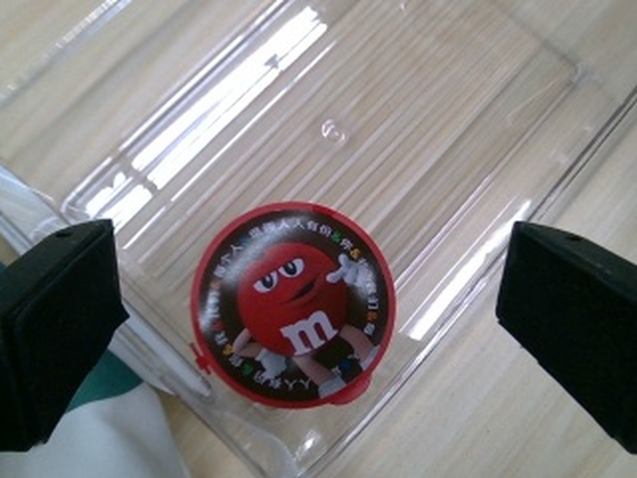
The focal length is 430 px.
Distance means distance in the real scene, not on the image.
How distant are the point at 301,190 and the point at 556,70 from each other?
0.525 feet

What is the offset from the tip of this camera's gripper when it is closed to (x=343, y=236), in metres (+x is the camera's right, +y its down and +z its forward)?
(0.008, -0.003, 0.026)

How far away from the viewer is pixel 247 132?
224 millimetres

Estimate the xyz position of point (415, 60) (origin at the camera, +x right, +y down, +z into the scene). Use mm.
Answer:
(52, -98, 243)

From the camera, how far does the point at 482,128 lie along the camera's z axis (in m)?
0.241

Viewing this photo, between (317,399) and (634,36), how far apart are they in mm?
277

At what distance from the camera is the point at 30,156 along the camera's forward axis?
208 millimetres

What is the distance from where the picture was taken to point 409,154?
0.233 m

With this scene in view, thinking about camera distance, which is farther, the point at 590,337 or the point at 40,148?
the point at 40,148

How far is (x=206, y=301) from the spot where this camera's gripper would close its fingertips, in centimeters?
4.3

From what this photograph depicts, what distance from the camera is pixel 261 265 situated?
0.435 ft

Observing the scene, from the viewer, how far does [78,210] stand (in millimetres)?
207

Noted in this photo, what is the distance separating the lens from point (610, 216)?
0.243 metres

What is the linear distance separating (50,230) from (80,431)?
0.329 ft

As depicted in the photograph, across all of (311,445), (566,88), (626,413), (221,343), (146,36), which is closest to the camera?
(626,413)

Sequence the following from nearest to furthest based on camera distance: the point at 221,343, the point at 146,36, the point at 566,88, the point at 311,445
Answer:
the point at 221,343
the point at 311,445
the point at 146,36
the point at 566,88

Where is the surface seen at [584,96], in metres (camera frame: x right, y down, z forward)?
(0.147, -0.079, 0.253)

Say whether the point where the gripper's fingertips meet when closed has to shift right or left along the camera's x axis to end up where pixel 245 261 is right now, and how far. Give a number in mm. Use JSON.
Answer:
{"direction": "left", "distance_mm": 22}

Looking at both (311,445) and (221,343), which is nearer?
(221,343)

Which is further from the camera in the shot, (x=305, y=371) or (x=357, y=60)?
(x=357, y=60)

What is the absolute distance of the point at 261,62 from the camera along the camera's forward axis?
231mm

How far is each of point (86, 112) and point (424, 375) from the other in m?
0.218

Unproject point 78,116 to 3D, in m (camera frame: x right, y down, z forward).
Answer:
(-0.125, -0.064, 0.214)

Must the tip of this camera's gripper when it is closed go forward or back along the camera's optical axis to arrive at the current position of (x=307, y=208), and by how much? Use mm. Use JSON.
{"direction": "forward", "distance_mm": 27}

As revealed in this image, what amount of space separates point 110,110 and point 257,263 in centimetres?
14.4

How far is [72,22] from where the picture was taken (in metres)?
0.222

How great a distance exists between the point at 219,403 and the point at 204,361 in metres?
0.080
